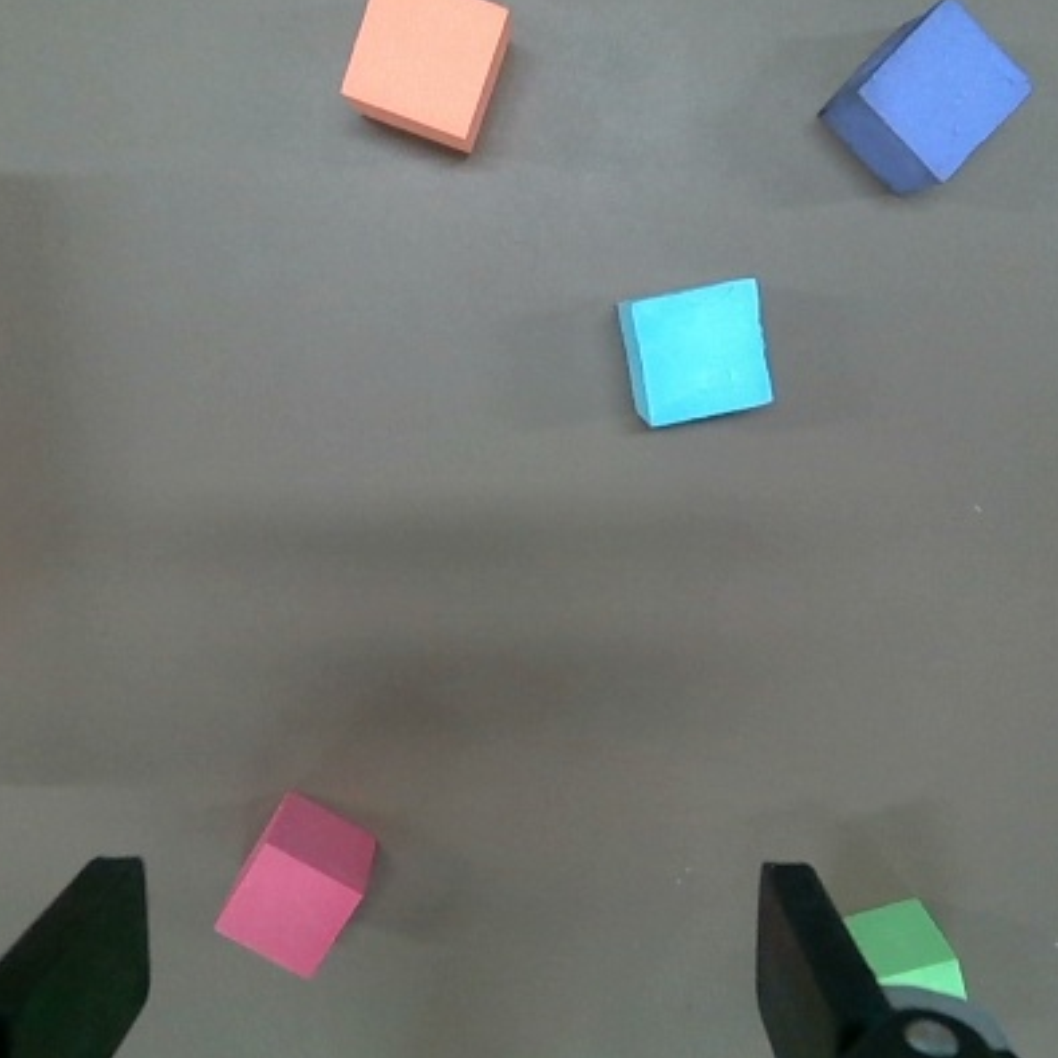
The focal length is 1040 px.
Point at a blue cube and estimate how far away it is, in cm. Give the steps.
Pixel: (938, 81)
Edges: (877, 48), (976, 147)
Size in the image = sqrt((976 - 877)**2 + (147 - 48)**2) = 140 px
True size ~ 6.4 cm
Distance = focal length * true size / size in the image = 1040 * 6.4 / 140 = 47.5 cm
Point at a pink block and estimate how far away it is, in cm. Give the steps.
Pixel: (304, 882)
Edges: (250, 859), (352, 914)
Size in the image = sqrt((352 - 250)**2 + (914 - 859)**2) = 116 px
True size ~ 6.0 cm
Distance = focal length * true size / size in the image = 1040 * 6.0 / 116 = 53.8 cm
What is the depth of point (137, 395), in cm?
54.8
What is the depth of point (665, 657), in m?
0.580
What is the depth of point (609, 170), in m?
0.530
